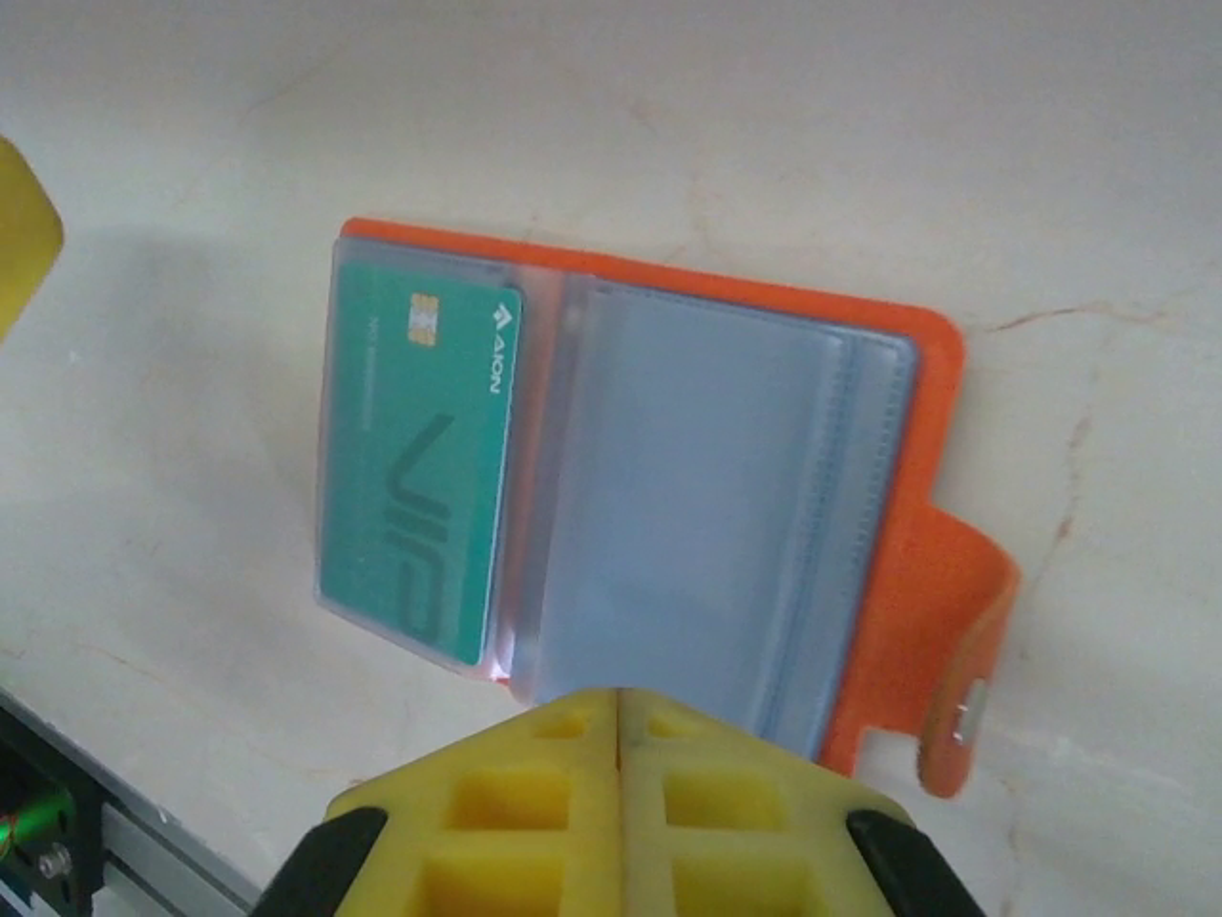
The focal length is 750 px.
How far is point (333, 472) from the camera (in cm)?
18.7
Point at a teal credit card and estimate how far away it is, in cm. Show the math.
Location: (422, 348)
Edges: (392, 633), (430, 275)
Apparent size = √((430 − 392)² + (633 − 275)²) = 360 px
True size ≈ 8.7 cm
Depth = focal length × true size ÷ apparent size = 750 × 8.7 ÷ 360 = 18.1 cm
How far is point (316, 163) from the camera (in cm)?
18.8
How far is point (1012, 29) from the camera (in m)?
0.113
